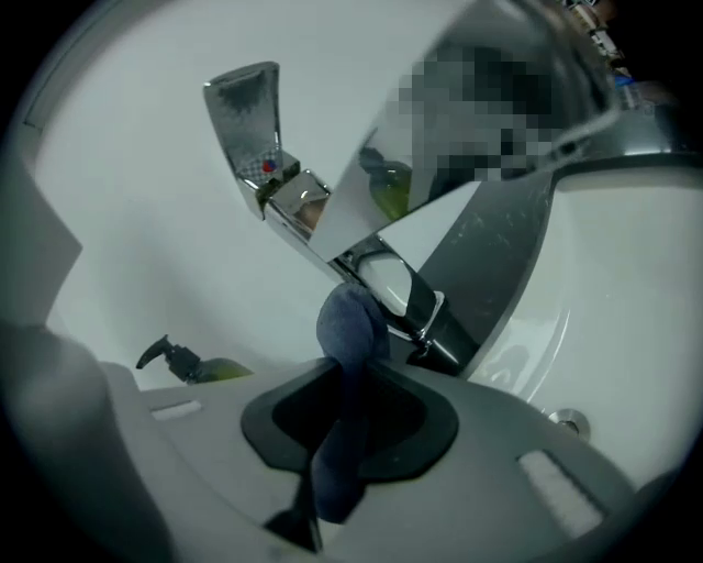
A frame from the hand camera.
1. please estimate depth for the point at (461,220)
18.4 cm
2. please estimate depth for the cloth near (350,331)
10.4 cm
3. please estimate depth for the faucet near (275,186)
9.1 cm
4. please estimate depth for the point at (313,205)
9.5 cm
